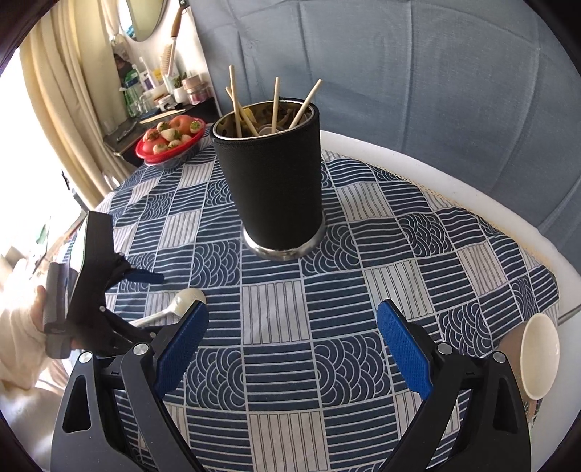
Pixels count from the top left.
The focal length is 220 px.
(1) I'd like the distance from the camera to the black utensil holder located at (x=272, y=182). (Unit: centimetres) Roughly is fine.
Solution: 19 cm
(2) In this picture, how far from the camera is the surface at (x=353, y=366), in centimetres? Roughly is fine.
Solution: 19 cm
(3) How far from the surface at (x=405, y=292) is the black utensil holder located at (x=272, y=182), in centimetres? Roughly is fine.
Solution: 19 cm
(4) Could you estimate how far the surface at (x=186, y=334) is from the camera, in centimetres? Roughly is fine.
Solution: 9 cm
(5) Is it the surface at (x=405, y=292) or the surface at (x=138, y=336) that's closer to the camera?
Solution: the surface at (x=138, y=336)
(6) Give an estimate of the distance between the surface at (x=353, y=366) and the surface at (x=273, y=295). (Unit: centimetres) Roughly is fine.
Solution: 12 cm
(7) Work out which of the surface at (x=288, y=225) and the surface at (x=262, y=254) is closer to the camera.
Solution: the surface at (x=288, y=225)
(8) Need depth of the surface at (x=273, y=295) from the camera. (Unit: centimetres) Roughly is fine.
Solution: 25 cm
